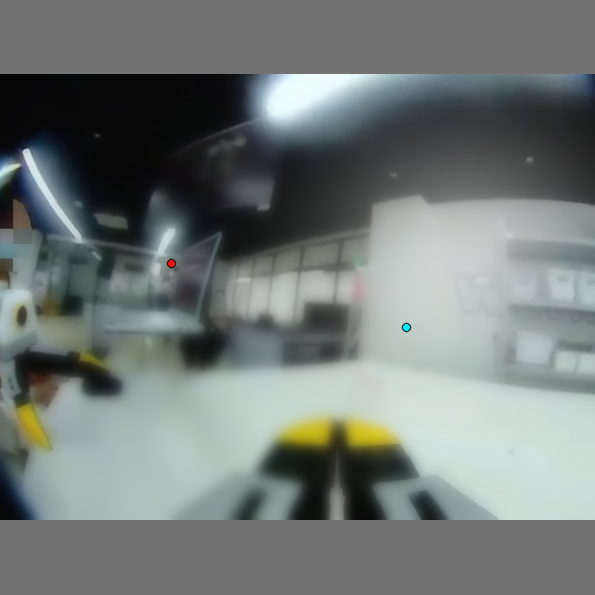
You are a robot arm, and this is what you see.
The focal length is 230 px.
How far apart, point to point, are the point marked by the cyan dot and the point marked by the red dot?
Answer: 4.62 m
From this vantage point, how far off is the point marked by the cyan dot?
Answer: 2.55 m
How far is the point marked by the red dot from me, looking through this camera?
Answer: 4.47 m
